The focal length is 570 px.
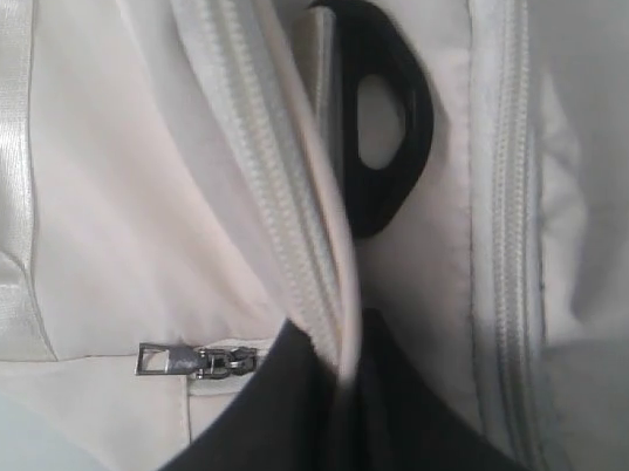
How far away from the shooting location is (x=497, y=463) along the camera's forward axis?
0.223 ft

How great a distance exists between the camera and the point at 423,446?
0.236ft

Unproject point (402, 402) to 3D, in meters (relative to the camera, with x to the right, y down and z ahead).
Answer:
(0.012, 0.023, 0.083)

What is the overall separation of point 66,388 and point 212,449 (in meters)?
0.122

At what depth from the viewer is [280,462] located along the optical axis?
0.069m

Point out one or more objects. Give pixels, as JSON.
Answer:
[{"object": "black D-ring", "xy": [388, 136]}]

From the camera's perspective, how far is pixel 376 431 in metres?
0.078

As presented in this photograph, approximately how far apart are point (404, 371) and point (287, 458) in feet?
0.090

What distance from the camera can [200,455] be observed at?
0.071 meters

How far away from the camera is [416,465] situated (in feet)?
0.222

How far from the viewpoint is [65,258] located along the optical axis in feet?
0.556

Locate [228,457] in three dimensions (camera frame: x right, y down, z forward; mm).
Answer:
(-10, 26, 70)

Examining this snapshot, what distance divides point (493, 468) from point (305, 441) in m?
0.022

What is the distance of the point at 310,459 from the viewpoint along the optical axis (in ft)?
0.226

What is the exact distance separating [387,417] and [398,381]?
0.010 metres
